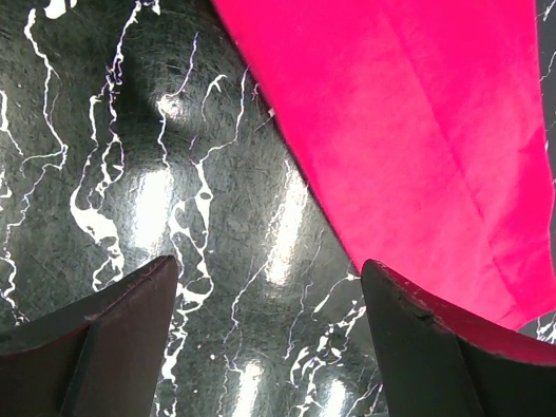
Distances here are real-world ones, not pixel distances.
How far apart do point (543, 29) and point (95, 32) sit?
1.076ft

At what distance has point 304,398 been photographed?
1.137ft

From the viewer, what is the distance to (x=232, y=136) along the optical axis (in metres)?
0.24

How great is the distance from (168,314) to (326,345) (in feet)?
0.76

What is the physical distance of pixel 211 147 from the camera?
24.1 cm

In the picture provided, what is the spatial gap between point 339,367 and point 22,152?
0.941ft

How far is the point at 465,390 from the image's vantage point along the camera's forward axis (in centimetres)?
7.1

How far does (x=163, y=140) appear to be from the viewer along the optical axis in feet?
0.75

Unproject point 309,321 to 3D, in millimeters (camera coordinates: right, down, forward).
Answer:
(25, 88, 319)

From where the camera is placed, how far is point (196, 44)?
0.22 m

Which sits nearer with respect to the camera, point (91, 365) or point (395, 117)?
point (91, 365)

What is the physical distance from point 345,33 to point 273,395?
0.894ft

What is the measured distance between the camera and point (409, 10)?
25.8 cm

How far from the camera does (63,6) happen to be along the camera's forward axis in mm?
189

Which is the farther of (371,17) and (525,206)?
(525,206)

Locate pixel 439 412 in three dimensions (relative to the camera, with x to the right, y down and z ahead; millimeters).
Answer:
(33, 41, 82)

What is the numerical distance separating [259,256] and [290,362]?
10.4cm

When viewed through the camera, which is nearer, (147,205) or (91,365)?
(91,365)

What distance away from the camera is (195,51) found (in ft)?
0.72

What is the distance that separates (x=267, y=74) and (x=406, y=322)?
17.6cm

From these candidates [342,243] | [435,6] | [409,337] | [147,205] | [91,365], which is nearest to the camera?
[91,365]

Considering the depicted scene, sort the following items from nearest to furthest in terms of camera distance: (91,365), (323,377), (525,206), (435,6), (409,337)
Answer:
1. (91,365)
2. (409,337)
3. (435,6)
4. (323,377)
5. (525,206)

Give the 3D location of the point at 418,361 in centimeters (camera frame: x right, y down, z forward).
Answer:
(3.3, 3.6, 9.5)
